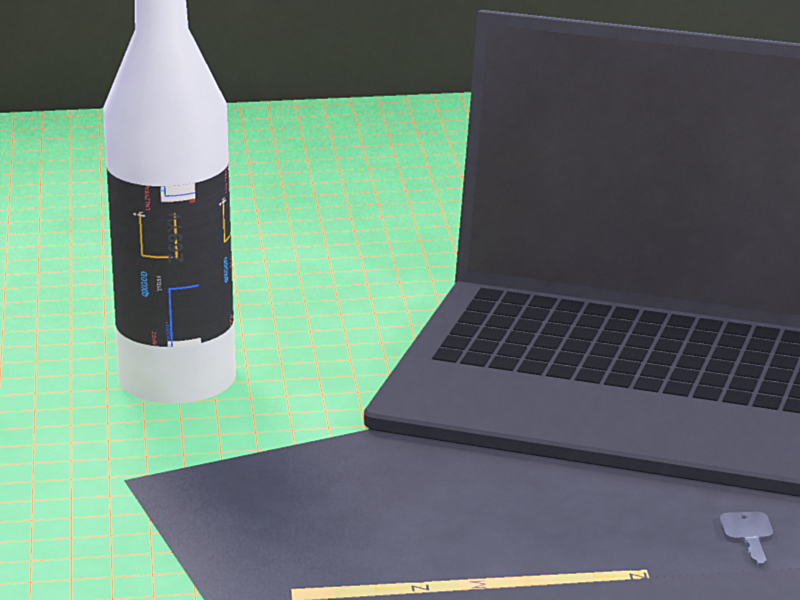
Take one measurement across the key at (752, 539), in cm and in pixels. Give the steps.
True span ≈ 2.6 cm
Edge pixels: (726, 539), (771, 539)
Span in the image = 771 - 726 = 45 px
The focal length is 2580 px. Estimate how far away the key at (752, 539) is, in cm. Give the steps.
Distance = focal length × true span / span in the image = 2580 × 2.6 / 45 = 149.1 cm
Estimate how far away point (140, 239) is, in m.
1.59
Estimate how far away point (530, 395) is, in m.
1.62
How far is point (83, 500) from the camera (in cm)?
152.5
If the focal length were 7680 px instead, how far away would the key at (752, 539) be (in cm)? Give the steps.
Distance = focal length × true span / span in the image = 7680 × 2.6 / 45 = 443.7 cm
